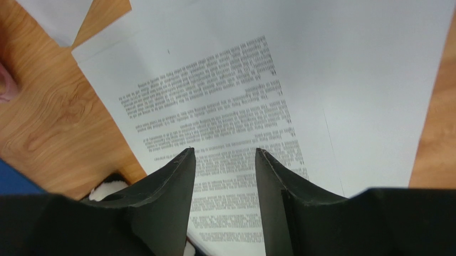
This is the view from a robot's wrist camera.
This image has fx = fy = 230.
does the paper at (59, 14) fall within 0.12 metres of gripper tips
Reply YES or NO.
NO
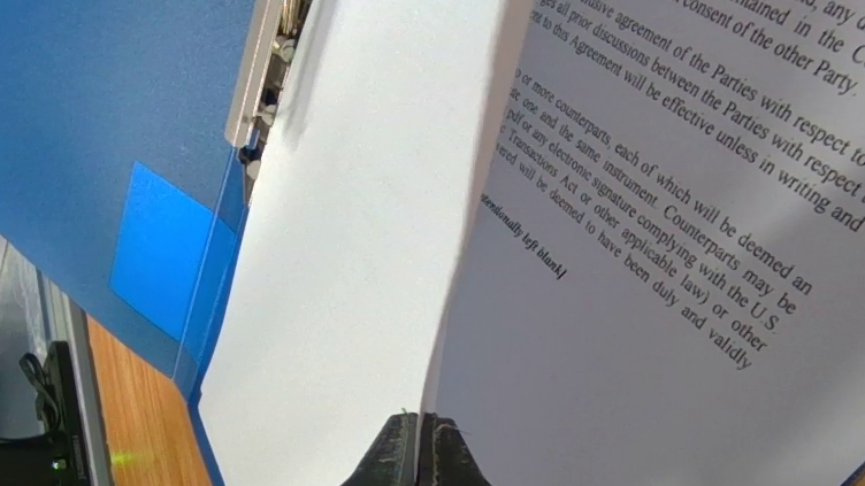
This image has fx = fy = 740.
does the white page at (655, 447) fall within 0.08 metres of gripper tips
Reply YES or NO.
YES
